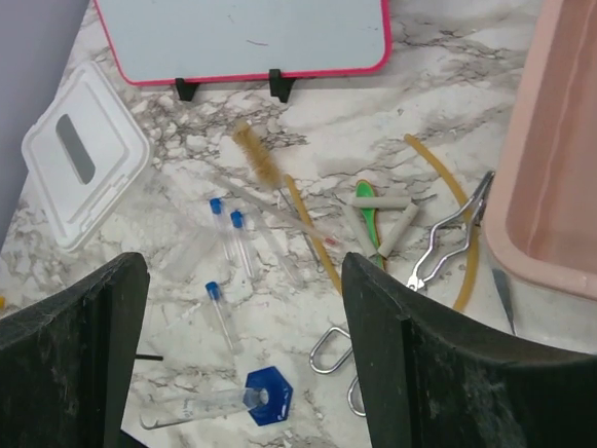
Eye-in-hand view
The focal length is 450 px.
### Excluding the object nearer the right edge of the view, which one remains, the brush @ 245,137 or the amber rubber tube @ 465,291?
The brush.

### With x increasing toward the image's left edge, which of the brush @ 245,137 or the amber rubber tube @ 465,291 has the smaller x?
The amber rubber tube.

